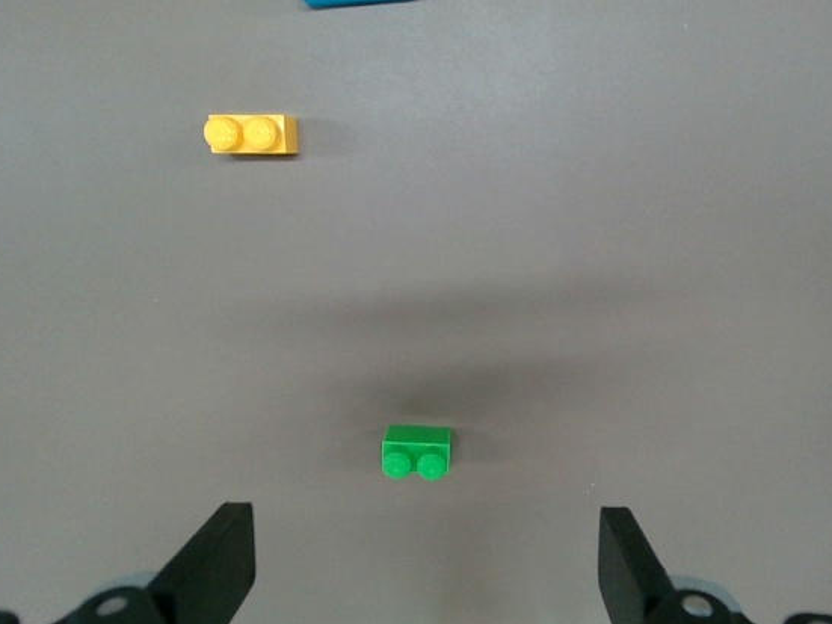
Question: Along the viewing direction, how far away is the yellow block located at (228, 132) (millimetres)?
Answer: 467mm from the camera.

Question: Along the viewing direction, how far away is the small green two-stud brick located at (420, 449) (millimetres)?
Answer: 537mm from the camera.

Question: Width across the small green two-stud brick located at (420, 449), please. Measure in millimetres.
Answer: 42mm or so.

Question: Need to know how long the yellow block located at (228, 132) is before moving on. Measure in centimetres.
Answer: Maybe 7.2cm.

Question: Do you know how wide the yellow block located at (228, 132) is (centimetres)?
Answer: That'd be about 3.0cm.

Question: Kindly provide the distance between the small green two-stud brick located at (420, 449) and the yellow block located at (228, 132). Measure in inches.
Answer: Straight line: 12.5in.

